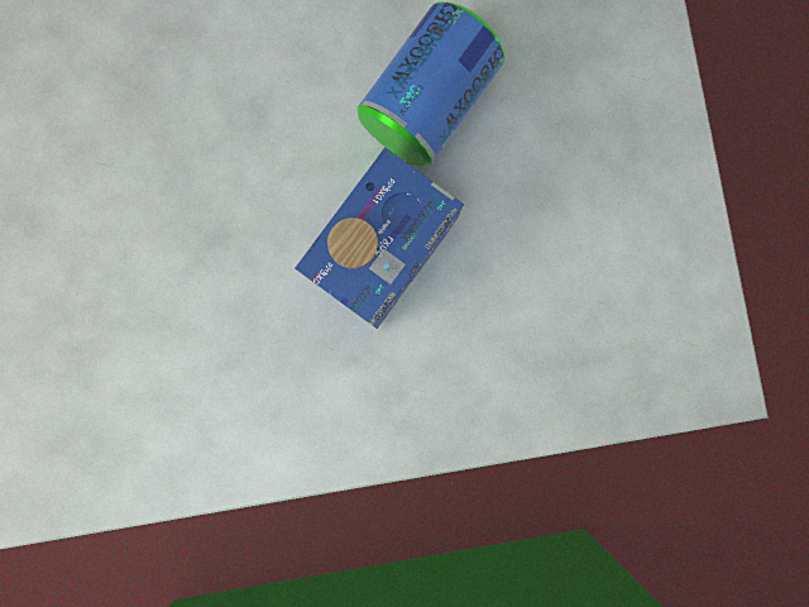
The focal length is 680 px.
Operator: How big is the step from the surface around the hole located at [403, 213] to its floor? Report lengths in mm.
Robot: 5
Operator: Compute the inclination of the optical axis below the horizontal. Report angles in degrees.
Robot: 86
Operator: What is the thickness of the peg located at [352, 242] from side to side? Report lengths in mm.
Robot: 37
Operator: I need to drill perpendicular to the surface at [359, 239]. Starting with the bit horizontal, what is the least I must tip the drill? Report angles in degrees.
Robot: 90
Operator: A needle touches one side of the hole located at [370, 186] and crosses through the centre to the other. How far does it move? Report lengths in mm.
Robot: 7
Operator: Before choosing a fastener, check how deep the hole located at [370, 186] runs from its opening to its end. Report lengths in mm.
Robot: 7
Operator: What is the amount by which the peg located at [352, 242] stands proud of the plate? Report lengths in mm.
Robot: 7
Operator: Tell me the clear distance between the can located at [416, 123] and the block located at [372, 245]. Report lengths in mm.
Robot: 14
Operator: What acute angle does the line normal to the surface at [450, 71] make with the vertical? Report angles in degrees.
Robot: 20
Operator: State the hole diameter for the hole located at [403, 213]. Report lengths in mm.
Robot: 32
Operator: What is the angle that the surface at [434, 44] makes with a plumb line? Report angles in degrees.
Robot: 74
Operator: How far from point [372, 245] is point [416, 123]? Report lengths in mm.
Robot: 100
